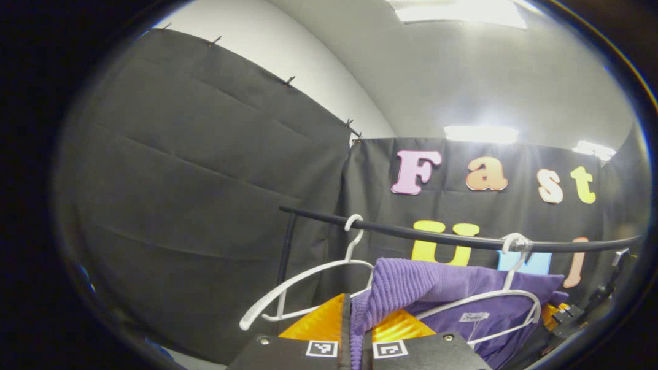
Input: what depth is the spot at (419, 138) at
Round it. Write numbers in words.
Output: One hundred nineteen centimetres.
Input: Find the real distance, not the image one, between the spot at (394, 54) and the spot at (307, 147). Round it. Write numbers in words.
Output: One hundred eighty-one centimetres.
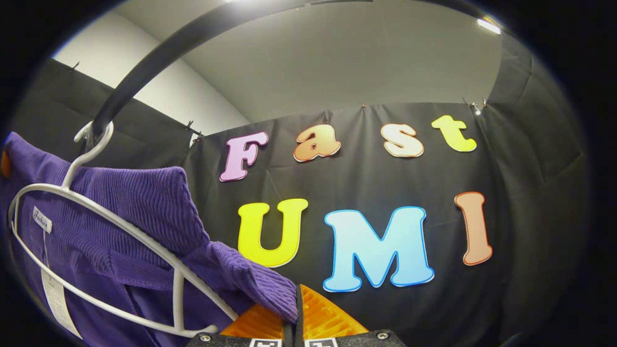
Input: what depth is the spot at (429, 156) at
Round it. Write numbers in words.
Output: Seventy-four centimetres.
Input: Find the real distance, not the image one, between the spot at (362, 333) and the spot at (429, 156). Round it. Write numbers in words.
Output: Eighty-six centimetres.
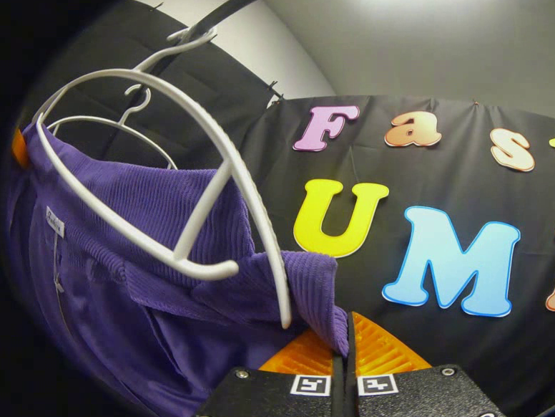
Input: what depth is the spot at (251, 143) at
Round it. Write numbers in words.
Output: One hundred twenty-eight centimetres.
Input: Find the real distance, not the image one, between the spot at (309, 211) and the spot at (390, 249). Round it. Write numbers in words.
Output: Thirty-four centimetres.
